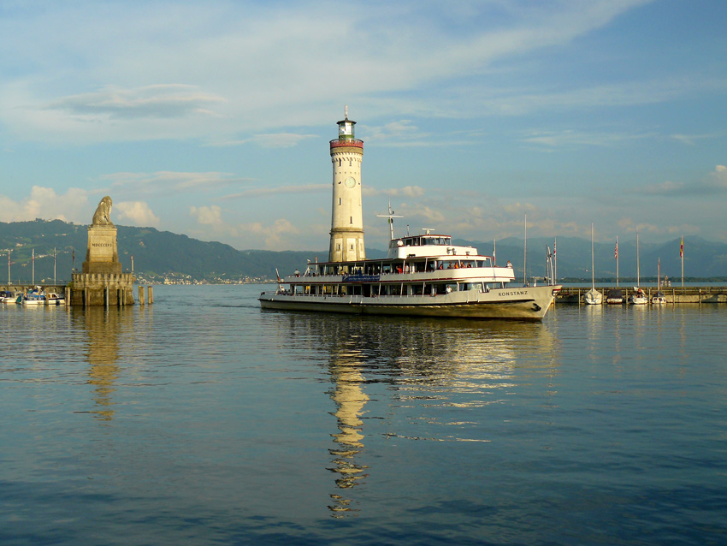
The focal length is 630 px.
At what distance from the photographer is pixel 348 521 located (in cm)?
1095

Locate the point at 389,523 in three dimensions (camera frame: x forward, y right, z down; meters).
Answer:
(10.89, 0.45, 4.30)

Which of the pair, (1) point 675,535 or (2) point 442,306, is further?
(2) point 442,306

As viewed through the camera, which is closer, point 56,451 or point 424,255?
point 56,451

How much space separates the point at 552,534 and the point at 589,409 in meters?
10.4

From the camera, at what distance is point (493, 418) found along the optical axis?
18734 millimetres

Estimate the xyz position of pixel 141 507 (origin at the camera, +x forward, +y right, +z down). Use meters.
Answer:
(11.68, -4.09, 4.31)

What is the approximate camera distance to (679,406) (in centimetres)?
2041

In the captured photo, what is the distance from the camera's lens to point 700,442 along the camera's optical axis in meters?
15.9

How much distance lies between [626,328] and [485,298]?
486 inches

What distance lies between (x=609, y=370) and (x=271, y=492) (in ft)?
68.8

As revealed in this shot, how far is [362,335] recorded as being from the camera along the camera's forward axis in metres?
47.7

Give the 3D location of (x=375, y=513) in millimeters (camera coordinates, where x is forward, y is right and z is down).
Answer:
(11305, 206, 4293)

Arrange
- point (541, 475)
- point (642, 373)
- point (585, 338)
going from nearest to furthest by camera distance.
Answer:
point (541, 475), point (642, 373), point (585, 338)

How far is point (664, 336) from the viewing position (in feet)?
151

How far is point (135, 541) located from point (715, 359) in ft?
102

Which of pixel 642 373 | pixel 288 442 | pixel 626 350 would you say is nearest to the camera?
pixel 288 442

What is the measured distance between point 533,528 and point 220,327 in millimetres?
51351

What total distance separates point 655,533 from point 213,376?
2056 centimetres

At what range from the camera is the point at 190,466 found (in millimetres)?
14047

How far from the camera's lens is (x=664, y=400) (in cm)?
2127

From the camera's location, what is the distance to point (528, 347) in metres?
37.7

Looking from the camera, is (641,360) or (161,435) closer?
(161,435)
